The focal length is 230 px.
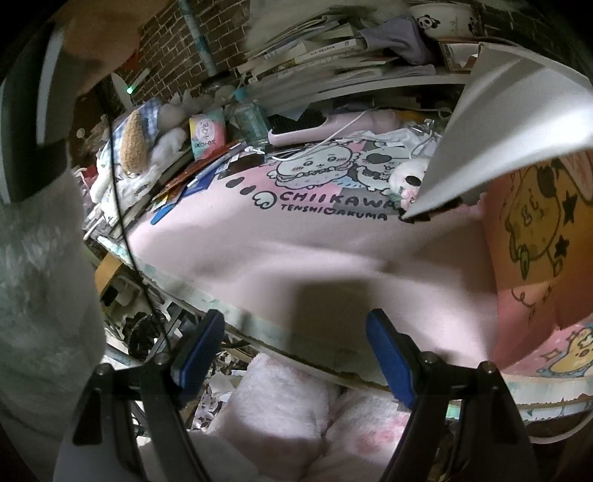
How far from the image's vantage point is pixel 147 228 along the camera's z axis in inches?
12.12

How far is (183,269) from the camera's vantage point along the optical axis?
212mm

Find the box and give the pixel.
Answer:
(493,122)

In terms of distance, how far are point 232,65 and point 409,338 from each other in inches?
35.06

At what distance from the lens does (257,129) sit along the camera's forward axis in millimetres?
347

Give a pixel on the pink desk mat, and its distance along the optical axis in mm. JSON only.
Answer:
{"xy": [297, 252], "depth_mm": 180}

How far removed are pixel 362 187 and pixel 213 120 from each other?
31.4 centimetres

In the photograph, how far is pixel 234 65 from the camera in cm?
57.3

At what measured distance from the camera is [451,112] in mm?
236

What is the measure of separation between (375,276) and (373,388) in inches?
2.87

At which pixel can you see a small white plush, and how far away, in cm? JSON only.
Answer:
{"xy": [408, 176], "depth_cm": 15.8}

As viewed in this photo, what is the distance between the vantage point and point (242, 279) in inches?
7.06

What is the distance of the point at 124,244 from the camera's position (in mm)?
306

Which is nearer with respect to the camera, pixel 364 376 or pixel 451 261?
pixel 364 376

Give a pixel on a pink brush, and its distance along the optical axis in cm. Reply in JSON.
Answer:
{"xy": [334, 126], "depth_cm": 27.8}

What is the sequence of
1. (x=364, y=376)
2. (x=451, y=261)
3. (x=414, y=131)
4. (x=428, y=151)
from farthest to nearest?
(x=414, y=131) > (x=428, y=151) > (x=451, y=261) > (x=364, y=376)

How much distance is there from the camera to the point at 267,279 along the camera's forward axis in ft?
0.563

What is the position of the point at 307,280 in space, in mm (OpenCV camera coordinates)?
(8, 20, 160)

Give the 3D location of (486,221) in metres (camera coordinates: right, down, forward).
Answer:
(0.146, -0.023, 0.128)

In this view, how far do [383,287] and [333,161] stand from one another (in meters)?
0.180

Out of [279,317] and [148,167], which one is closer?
[279,317]
